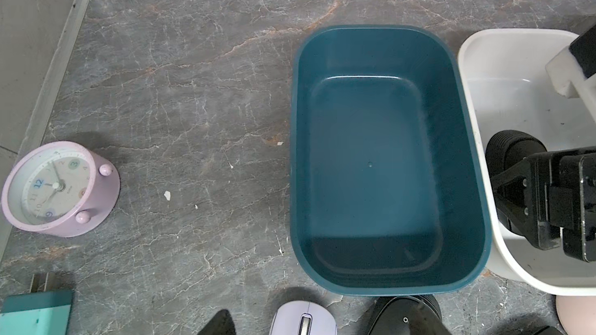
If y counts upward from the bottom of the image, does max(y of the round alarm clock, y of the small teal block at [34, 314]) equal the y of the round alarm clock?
Yes.

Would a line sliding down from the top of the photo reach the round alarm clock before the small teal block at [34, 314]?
Yes.

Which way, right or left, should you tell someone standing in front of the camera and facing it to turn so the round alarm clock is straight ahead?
Right.

